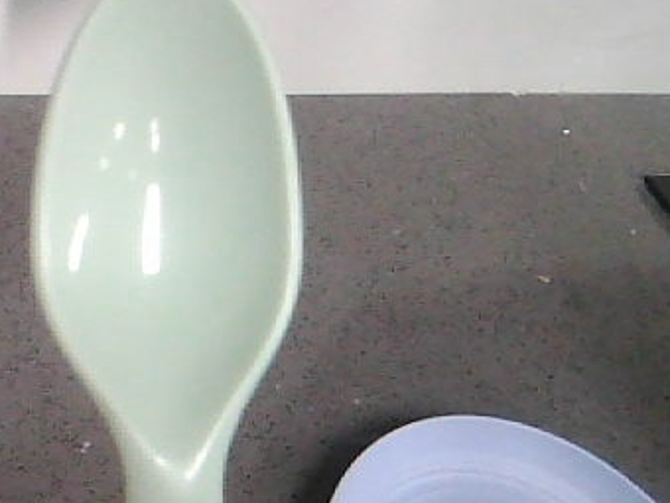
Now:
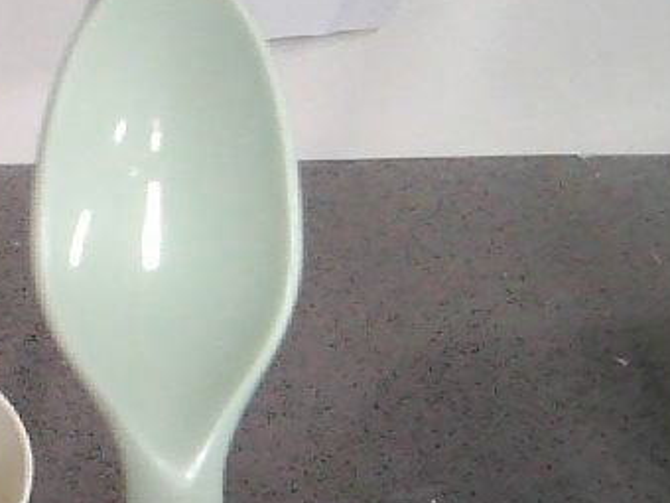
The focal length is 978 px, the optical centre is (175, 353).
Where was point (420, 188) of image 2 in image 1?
[355, 121]
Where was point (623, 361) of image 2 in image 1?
[545, 279]
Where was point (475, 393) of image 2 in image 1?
[401, 306]
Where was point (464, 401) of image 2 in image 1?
[390, 313]
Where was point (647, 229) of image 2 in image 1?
[574, 161]
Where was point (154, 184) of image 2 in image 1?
moved
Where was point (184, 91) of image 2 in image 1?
moved
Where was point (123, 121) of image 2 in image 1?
moved
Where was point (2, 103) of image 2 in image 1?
out of view
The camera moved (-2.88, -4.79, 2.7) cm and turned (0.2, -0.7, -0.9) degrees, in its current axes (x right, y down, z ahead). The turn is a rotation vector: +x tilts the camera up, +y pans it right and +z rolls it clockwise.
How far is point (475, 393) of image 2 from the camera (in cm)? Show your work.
Same point in image 1: (401, 306)
Lens distortion: small
Corrected for the turn = (401, 306) rotated by (-0.2, 0.7, 0.9) degrees = (414, 313)
Shift in y = 313 - 393 = -80 px
Pixels from centre = 313 - 353 = -40 px
Depth = (focal length · move down - pixels from centre · move ahead) / shift = (978 · (-4.79) - (-40) · 2.7) / (-80) = (-4684.62 - (-108)) / (-80) = -4576.62 / (-80) = 57.2 cm
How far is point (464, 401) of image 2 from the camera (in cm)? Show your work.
Same point in image 1: (390, 313)
Lens distortion: small
Corrected for the turn = (390, 313) rotated by (-0.2, 0.7, 0.9) degrees = (403, 320)
Shift in y = 320 - 401 = -81 px
Pixels from centre = 320 - 353 = -33 px
Depth = (focal length · move down - pixels from centre · move ahead) / shift = (978 · (-4.79) - (-33) · 2.7) / (-81) = (-4684.62 - (-89.1)) / (-81) = -4595.52 / (-81) = 56.7 cm
